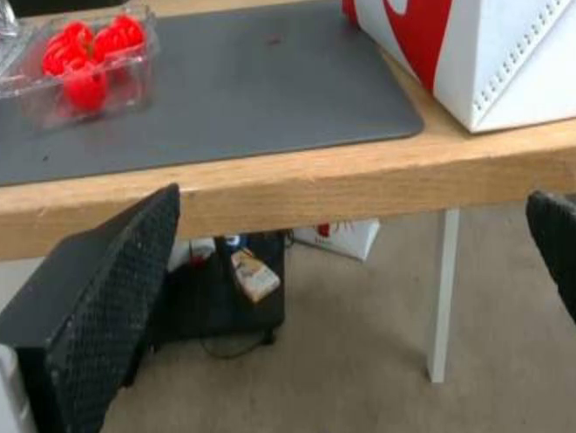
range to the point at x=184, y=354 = 126.2cm.
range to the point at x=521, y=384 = 107.3cm.
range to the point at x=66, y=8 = 70.5cm.
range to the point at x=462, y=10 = 20.7cm.
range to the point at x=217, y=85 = 32.4cm.
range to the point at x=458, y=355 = 115.5cm.
